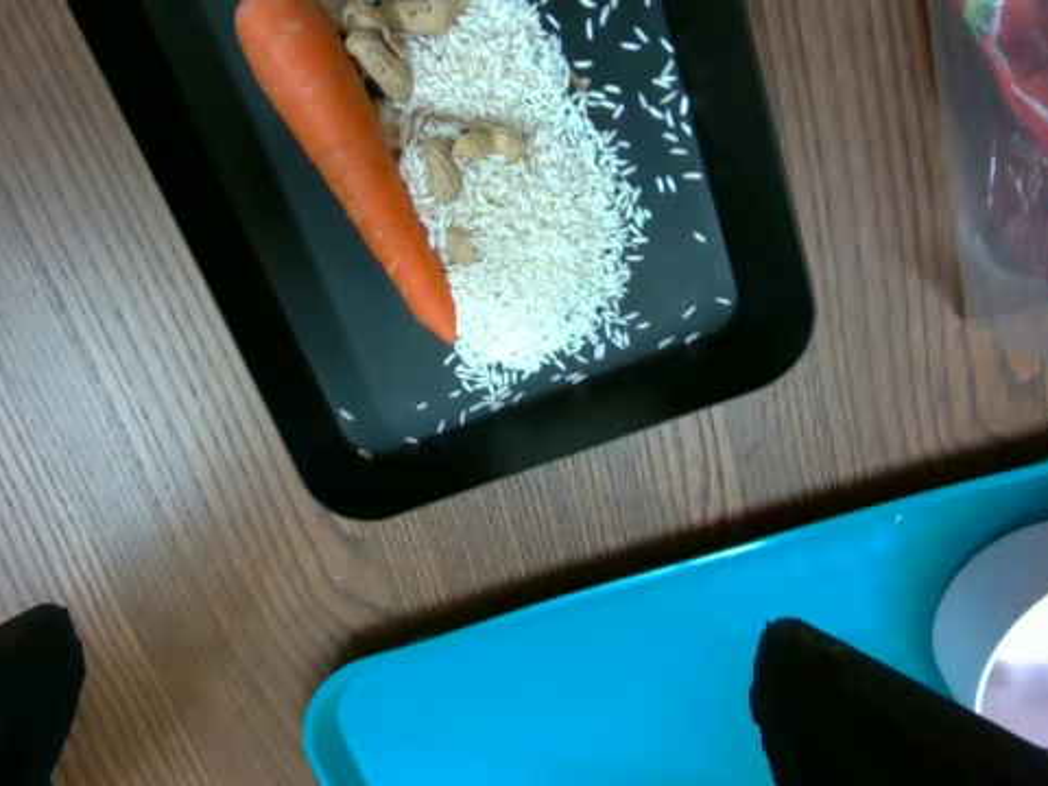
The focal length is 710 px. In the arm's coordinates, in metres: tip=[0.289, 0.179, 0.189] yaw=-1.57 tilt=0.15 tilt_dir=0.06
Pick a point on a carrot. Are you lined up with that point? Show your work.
Carrot: at (293, 46)
Where the gripper would land: (423, 330)
Error right in the picture: about -0.042 m
Error up in the picture: about 0.097 m
Picture right, in the arm's axes = (cos(yaw), sin(yaw)) = (cos(-1.57), sin(-1.57)) = (0.001, -1.000)
Picture up, in the arm's axes = (-sin(yaw), cos(yaw)) = (1.000, 0.001)
Move = error right * picture right + error up * picture up = -0.042 * (0.001, -1.000) + 0.097 * (1.000, 0.001) = (0.097, 0.042) m
Target = tip + move = (0.289, 0.179) + (0.097, 0.042) = (0.386, 0.221) m
Distance to move = sqrt(0.097^2 + 0.042^2) = 0.106 m
Lined up (within 0.02 m)? 0.106 >= 0.02, so no
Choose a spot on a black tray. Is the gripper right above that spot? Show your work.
Black tray: at (337, 348)
Where the gripper would land: (423, 330)
Error right in the picture: about -0.034 m
Error up in the picture: about -0.008 m
Picture right, in the arm's axes = (cos(yaw), sin(yaw)) = (cos(-1.57), sin(-1.57)) = (0.001, -1.000)
Picture up, in the arm's axes = (-sin(yaw), cos(yaw)) = (1.000, 0.001)
Move = error right * picture right + error up * picture up = -0.034 * (0.001, -1.000) + (-0.008) * (1.000, 0.001) = (-0.008, 0.034) m
Target = tip + move = (0.289, 0.179) + (-0.008, 0.034) = (0.281, 0.213) m
Distance to move = sqrt((-0.008)^2 + 0.034^2) = 0.035 m
Lined up (within 0.02 m)? 0.035 >= 0.02, so no
